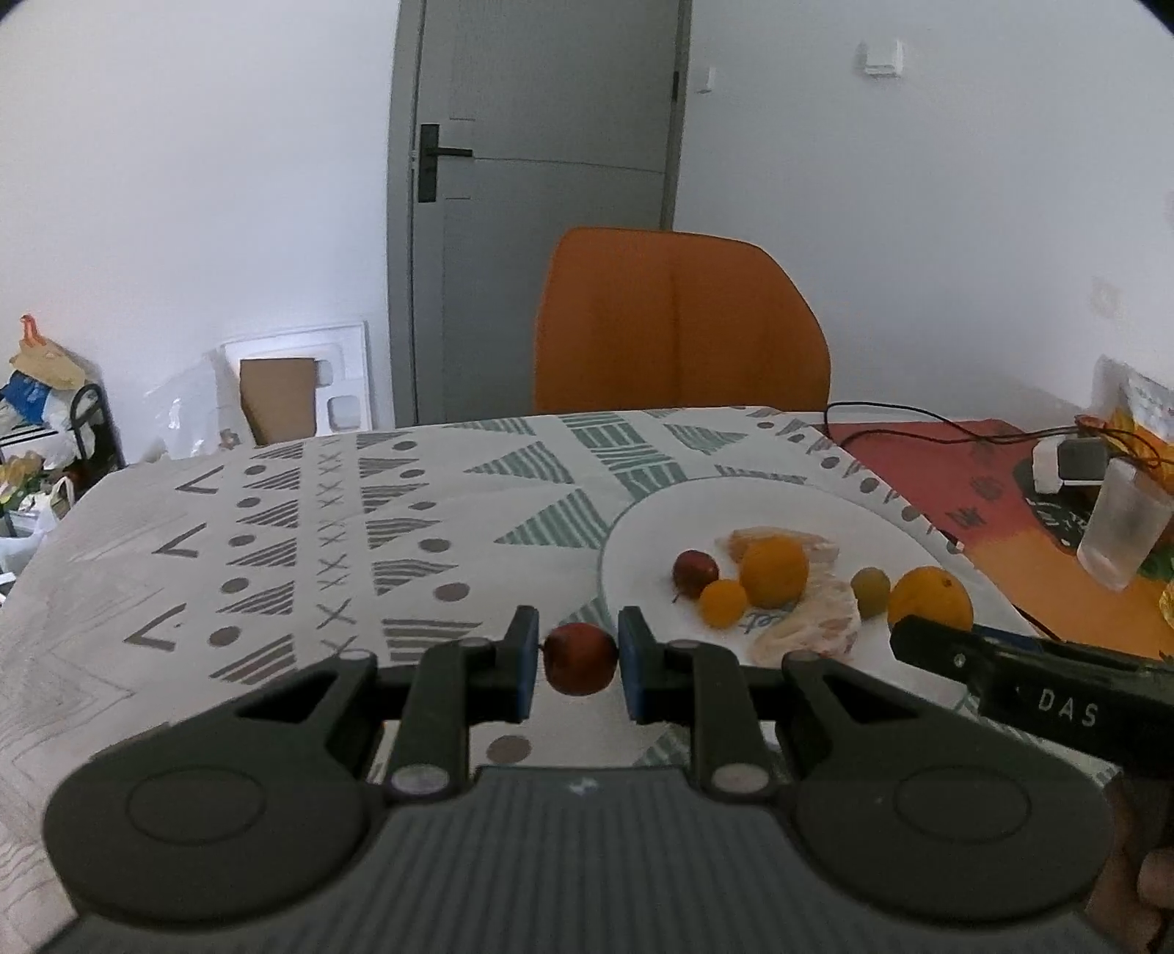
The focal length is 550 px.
(1) Between the patterned tablecloth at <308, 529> and the green fruit at <871, 591>, what's closest to the camera?
Solution: the green fruit
(2) please estimate depth for the small orange fruit at <723, 602>
Solution: 26.8 cm
(3) Of the small red fruit at <579, 658> and the large orange, which lies nearer to the camera?
Solution: the small red fruit
(4) Ignore everything else; how wide is the small orange fruit at <723, 602>?
Solution: 2.8 cm
(5) What's the distance between the white plate at <660, 529> and the small red fruit at <579, 658>?
Solution: 18.5 cm
